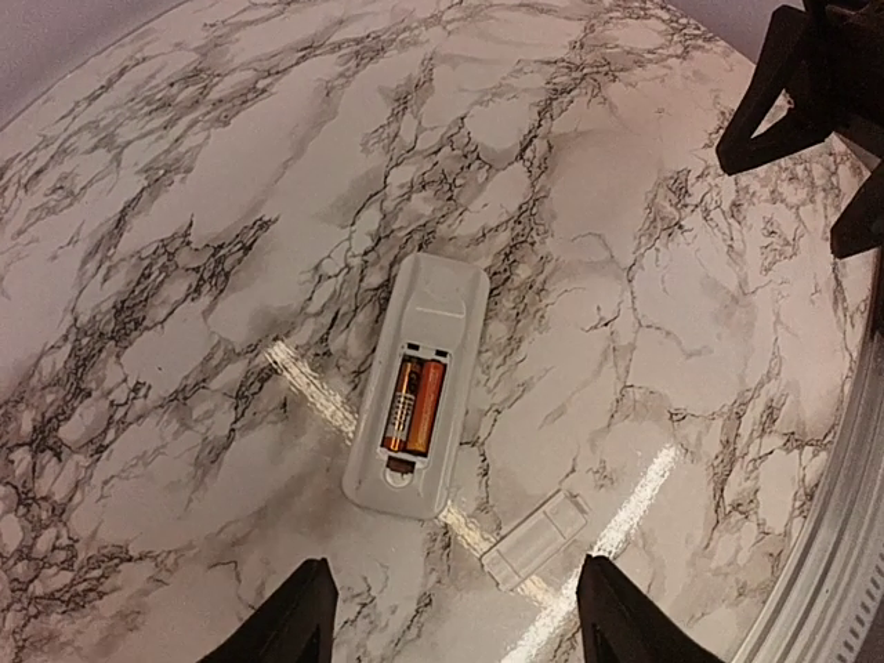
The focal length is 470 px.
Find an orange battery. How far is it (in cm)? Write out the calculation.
Location: (434, 369)
Edges: (415, 453), (436, 360)
Size in pixels = √((436 − 415)² + (453 − 360)²) = 95 px
True size ≈ 4.4 cm
Distance = focal length × true size ÷ size in pixels = 470 × 4.4 ÷ 95 = 21.8 cm
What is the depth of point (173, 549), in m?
0.190
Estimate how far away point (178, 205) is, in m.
0.257
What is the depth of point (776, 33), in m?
0.128
